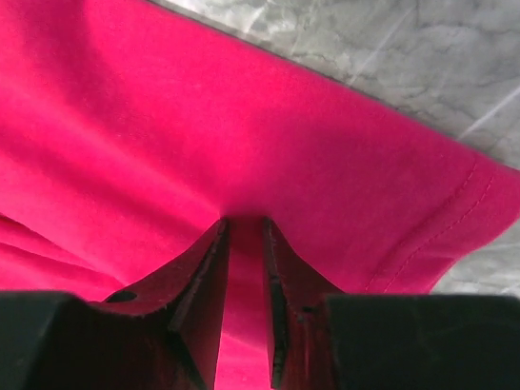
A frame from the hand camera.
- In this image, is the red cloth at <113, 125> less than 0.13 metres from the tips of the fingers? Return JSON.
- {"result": true}
